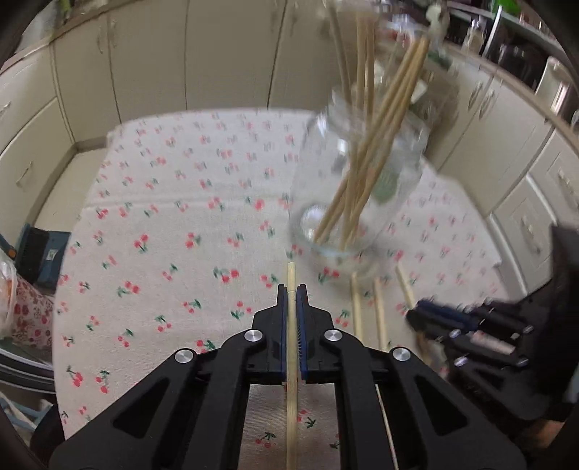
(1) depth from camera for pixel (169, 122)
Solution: Looking through the camera, pixel (169, 122) is about 267 mm away.
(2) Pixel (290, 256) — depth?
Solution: Pixel (290, 256) lies at roughly 182 mm from the camera.
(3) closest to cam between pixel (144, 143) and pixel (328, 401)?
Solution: Of pixel (144, 143) and pixel (328, 401), the one in front from the camera's view is pixel (328, 401).
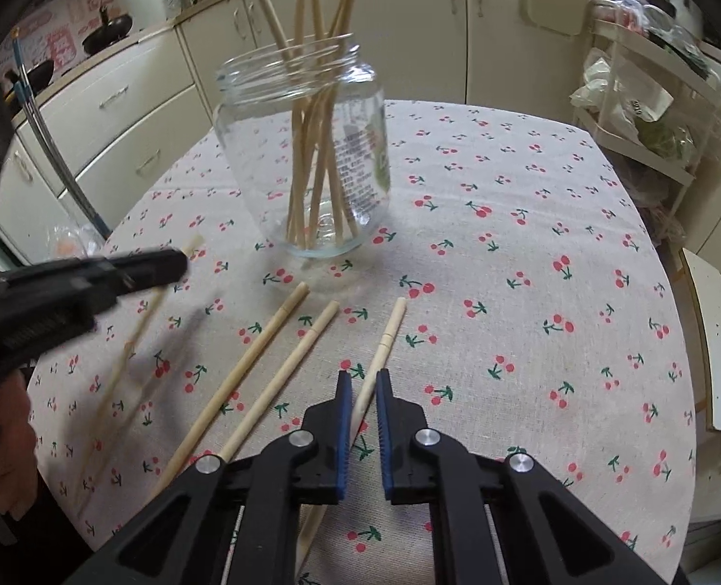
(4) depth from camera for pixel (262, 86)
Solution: Looking through the camera, pixel (262, 86) is about 93 mm away.
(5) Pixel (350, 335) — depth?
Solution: Pixel (350, 335) lies at roughly 144 mm from the camera.
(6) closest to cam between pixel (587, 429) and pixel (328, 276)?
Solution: Of pixel (587, 429) and pixel (328, 276), the one in front from the camera's view is pixel (587, 429).
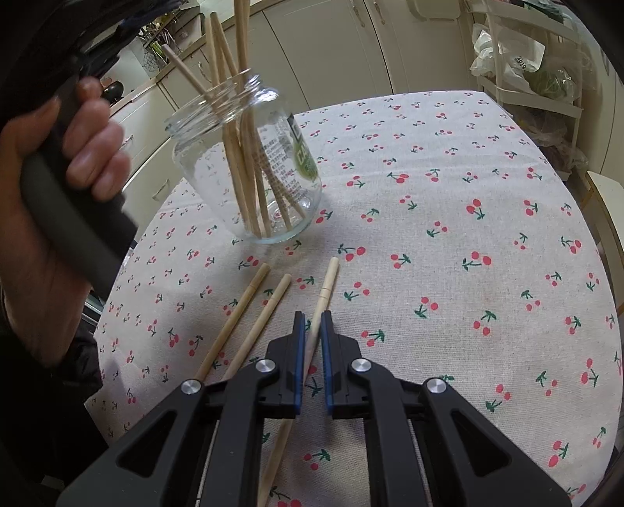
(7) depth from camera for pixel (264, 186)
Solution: Looking through the camera, pixel (264, 186) is about 139 mm away.
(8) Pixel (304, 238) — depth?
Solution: Pixel (304, 238) lies at roughly 175 mm from the camera.
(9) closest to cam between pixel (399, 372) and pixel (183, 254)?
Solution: Of pixel (399, 372) and pixel (183, 254), the one in front from the camera's view is pixel (399, 372).
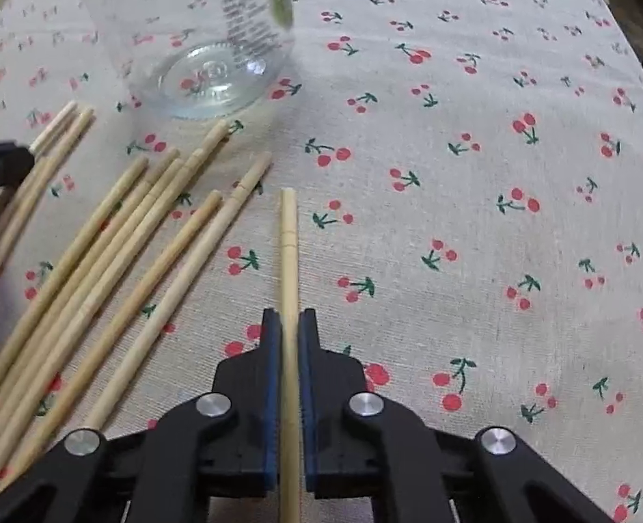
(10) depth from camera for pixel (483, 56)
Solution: Looking through the camera, pixel (483, 56) is about 189 mm away.
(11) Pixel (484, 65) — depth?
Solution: Pixel (484, 65) lies at roughly 185 mm from the camera.
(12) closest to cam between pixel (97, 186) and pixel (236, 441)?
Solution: Of pixel (97, 186) and pixel (236, 441), the one in front from the camera's view is pixel (236, 441).
